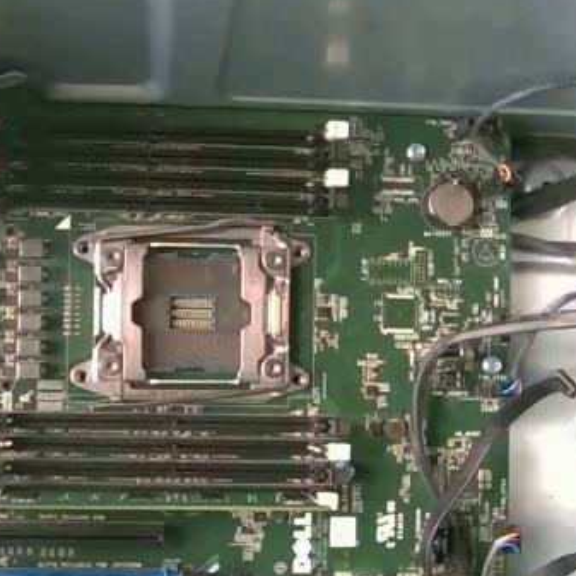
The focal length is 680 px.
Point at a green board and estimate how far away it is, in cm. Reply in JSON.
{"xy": [390, 282], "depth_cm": 30.4}
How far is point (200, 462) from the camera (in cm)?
29.6
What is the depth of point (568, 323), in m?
0.25
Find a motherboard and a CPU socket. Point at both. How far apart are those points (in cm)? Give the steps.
Motherboard: pixel (147, 325), depth ≈ 29.6 cm
CPU socket: pixel (188, 299), depth ≈ 29.8 cm
Difference across the image ≈ 2.1 cm
Depth difference = 29.8 - 29.6 = 0.2 cm
Distance = √(difference across the image² + depth difference²) = √(2.1² + 0.2²) = 2.1 cm
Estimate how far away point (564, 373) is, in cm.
30.4
